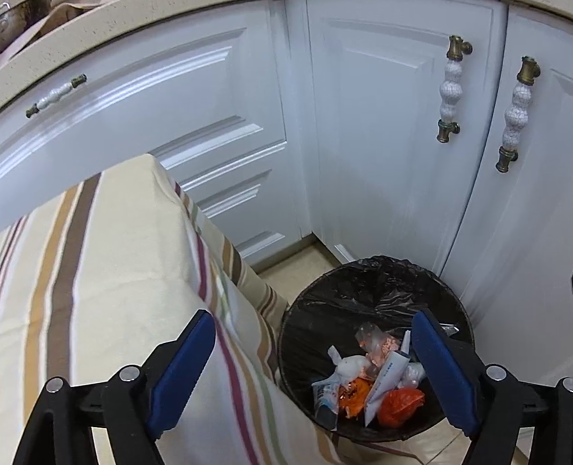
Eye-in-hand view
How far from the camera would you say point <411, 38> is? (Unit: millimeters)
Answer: 257 mm
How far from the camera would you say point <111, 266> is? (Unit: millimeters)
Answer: 192 mm
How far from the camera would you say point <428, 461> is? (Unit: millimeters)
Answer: 443 mm
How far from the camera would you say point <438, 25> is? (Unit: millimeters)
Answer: 215 mm
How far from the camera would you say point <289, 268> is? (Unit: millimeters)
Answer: 878 mm
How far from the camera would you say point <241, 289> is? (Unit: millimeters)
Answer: 467 mm
